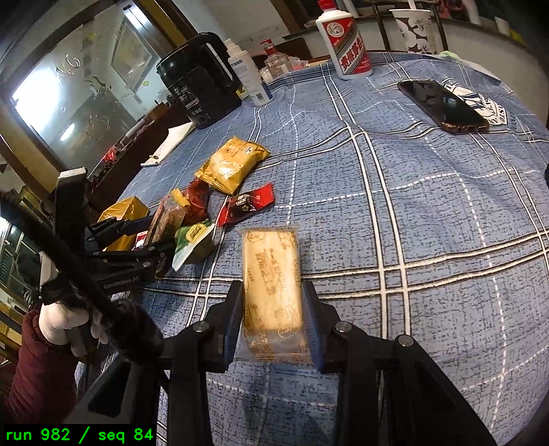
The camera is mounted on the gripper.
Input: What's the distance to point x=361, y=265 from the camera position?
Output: about 12.8 centimeters
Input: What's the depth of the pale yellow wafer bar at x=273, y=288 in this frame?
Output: about 11.7 centimeters
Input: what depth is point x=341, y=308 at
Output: about 11.9 centimeters
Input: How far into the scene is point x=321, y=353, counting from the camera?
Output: about 6.7 centimeters
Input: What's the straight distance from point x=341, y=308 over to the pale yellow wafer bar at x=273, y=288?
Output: about 4.5 centimeters
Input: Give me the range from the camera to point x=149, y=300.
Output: about 20.2 centimeters
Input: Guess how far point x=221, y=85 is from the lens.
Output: about 41.5 centimeters
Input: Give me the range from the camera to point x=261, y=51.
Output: about 113.3 centimeters
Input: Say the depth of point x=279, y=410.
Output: about 9.5 centimeters
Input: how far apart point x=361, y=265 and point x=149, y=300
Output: about 21.8 centimeters
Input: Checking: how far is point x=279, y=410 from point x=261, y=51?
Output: about 177.1 centimeters
